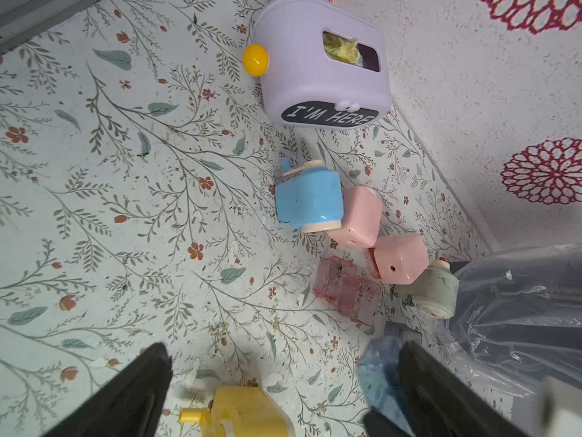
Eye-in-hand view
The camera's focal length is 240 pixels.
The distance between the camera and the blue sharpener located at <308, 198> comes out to 272 millimeters.
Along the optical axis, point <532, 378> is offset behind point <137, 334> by 122 millimeters.
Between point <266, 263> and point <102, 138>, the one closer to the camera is point <102, 138>.
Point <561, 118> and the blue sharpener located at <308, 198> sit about 490 millimeters from each other.
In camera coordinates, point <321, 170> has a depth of 269 millimeters.
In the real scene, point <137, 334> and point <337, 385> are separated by 267 millimeters, point to point.
